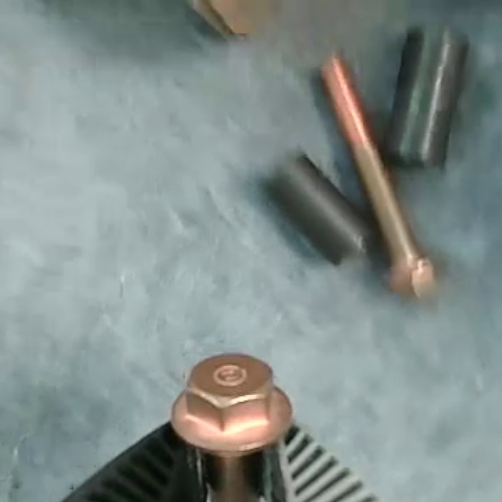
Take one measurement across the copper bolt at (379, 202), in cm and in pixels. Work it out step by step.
Real span ≈ 7.6 cm
Endpoints: (322, 67), (420, 296)
Span in pixels = √((420 - 322)² + (296 - 67)²) = 249 px
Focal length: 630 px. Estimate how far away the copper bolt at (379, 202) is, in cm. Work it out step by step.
Depth = focal length × real span / span in pixels = 630 × 7.6 / 249 = 19.2 cm
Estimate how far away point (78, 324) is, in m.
0.230
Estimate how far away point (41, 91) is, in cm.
21.4
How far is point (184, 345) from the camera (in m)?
0.224
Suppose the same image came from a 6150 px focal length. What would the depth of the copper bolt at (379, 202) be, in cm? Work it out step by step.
Depth = focal length × real span / span in pixels = 6150 × 7.6 / 249 = 187.7 cm
